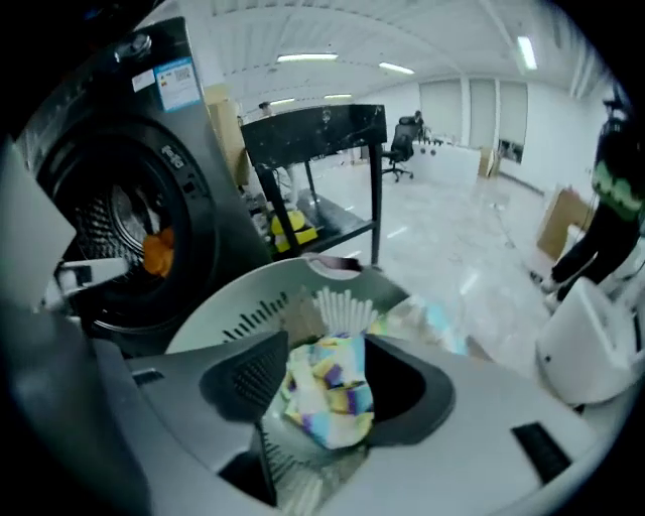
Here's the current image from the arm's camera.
Relative to the camera, the spot at (x=403, y=207) sits at a depth of 1571 mm.
The depth of the spot at (x=417, y=253) exceeds that of the washing machine at (x=190, y=203) by 793 mm.
Straight-line distance, the laundry basket at (x=232, y=311) to the washing machine at (x=190, y=203): 219 mm.
The spot at (x=417, y=253) and the spot at (x=424, y=191) sit about 1390 mm from each other.
A straight line from the spot at (x=299, y=248) to the pastel checked cloth at (x=328, y=399) would be 529 mm long.
The straight-line distance between the spot at (x=429, y=188) and the spot at (x=252, y=275) is 2556 mm.
The laundry basket at (x=232, y=311) has a depth from the camera of 223 mm.
